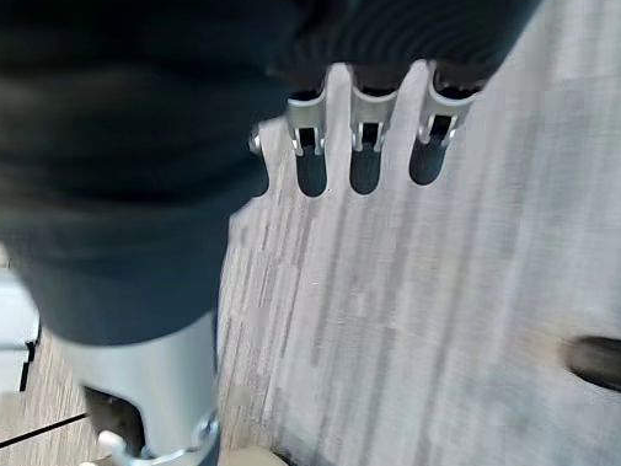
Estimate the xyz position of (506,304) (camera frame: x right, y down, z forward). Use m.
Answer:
(0.299, 0.110, 0.603)

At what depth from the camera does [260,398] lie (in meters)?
0.943

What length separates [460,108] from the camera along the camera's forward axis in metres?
0.142

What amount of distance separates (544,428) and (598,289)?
206mm

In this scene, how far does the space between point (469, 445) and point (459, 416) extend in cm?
4.5

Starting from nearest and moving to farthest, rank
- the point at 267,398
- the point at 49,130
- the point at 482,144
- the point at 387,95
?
the point at 49,130 < the point at 387,95 < the point at 482,144 < the point at 267,398

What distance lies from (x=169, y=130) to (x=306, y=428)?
901 millimetres

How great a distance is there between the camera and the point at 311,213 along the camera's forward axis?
922mm

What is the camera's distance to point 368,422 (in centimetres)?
73.5

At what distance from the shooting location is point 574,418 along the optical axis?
0.519m

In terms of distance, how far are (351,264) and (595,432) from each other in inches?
18.47

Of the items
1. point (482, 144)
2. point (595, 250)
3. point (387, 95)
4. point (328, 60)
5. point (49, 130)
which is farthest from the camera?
point (482, 144)

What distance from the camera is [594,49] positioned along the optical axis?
58.1cm

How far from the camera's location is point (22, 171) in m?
0.049

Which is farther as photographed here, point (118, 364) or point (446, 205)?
point (446, 205)

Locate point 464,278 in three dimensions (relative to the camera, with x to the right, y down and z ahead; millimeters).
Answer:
(255, 77, 654)

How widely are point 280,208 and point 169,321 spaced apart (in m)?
0.936

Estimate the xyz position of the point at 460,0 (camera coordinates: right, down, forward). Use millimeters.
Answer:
(24, -38, 68)

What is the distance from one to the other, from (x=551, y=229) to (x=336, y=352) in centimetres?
45.3

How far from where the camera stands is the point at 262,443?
914 mm

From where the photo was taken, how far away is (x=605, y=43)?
1.882 ft

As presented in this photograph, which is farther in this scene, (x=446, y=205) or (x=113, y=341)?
(x=446, y=205)

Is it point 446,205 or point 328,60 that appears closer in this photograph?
point 328,60
